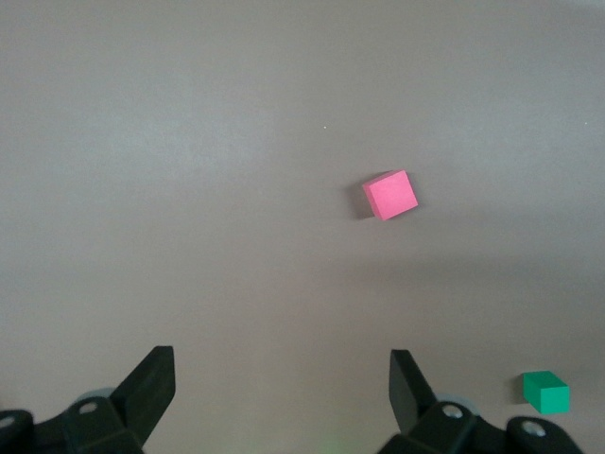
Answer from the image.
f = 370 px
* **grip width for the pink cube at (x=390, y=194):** 6.5 cm
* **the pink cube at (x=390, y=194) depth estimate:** 56.0 cm
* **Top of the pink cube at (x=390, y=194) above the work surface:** 5.9 cm
